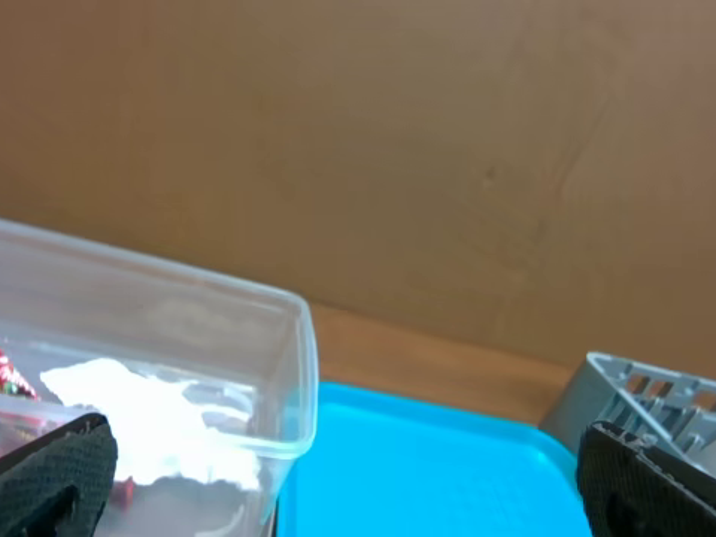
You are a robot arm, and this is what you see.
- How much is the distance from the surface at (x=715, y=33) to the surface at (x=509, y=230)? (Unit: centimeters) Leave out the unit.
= 31.9
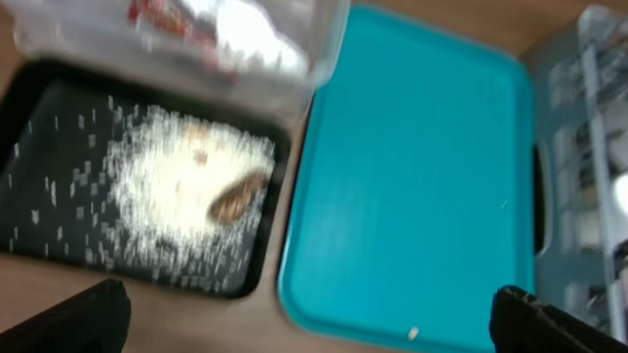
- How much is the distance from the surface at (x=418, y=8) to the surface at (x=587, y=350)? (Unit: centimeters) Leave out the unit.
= 57.2
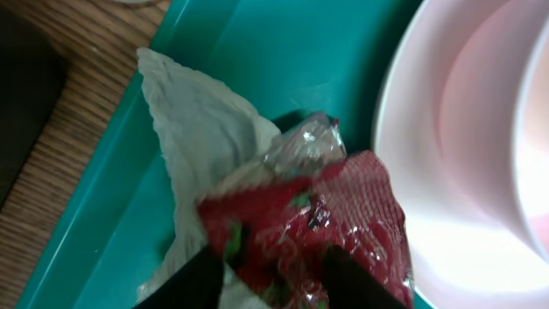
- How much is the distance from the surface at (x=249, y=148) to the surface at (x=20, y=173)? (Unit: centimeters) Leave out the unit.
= 9.4
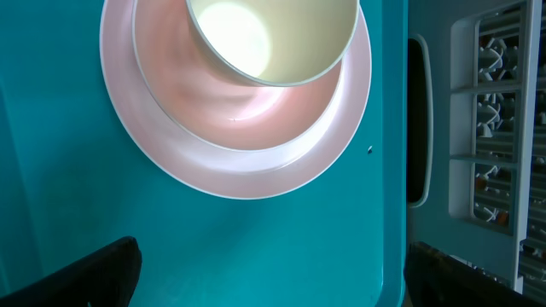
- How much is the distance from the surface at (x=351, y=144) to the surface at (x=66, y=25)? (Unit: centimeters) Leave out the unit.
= 22.4
